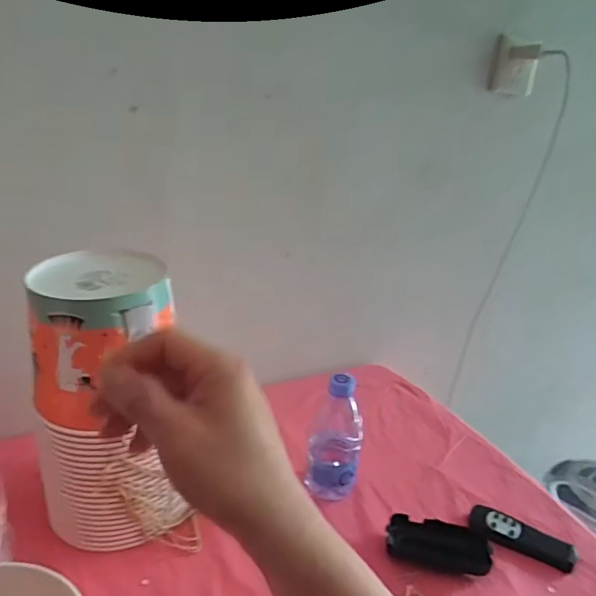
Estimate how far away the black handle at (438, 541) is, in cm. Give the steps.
Edges: (386, 532), (492, 560)
Physical size ~ 12.2 cm
Size in pixels = sqrt((492 - 386)**2 + (560 - 532)**2) = 110 px
Focal length ~ 490 px
Distance from the camera = focal length * physical size / size in pixels = 490 * 12.2 / 110 = 54.3 cm
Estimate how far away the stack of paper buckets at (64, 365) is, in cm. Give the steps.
Edges: (92, 250), (124, 549)
Physical size ~ 31.8 cm
Size in pixels = sqrt((124 - 92)**2 + (549 - 250)**2) = 301 px
Distance from the camera = focal length * physical size / size in pixels = 490 * 31.8 / 301 = 51.8 cm
